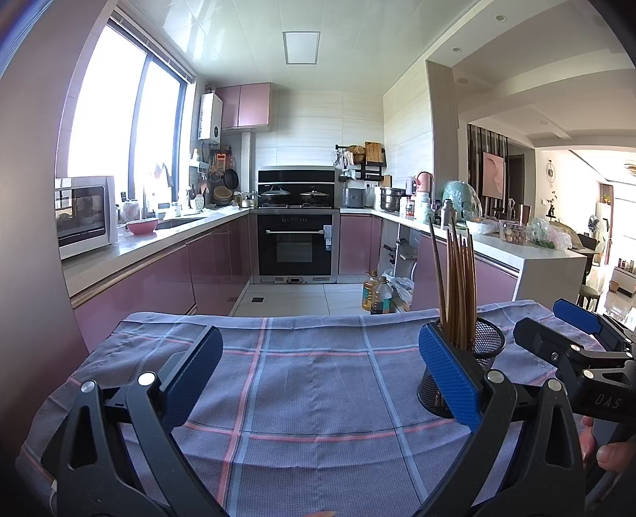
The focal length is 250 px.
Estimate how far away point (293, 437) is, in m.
0.201
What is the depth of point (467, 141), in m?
2.901
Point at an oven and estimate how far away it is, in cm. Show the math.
Position in the image: (295, 243)
Edges: (256, 245), (338, 245)
Apparent size = 338 - 256 = 82 px
Actual size ~ 84.1 cm
Depth = focal length * actual size / apparent size = 250 * 84.1 / 82 = 256.4 cm
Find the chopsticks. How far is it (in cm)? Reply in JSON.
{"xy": [457, 286], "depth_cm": 26.4}
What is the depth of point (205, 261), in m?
1.298
